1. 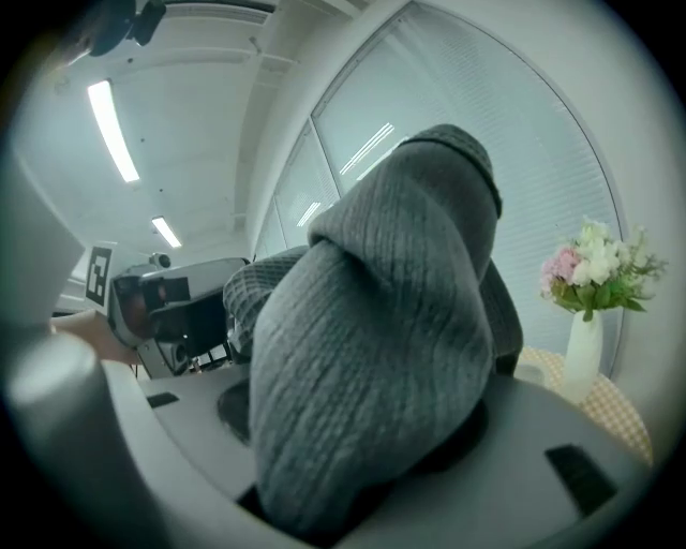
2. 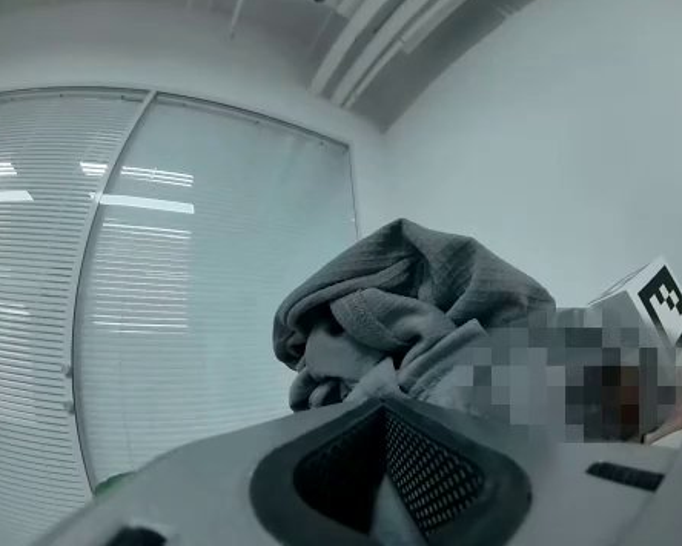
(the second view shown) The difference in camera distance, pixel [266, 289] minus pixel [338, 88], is -44 centimetres.
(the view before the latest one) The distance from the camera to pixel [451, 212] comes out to 6 centimetres.
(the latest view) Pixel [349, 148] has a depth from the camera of 135 centimetres.
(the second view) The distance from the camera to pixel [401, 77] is 142 centimetres.
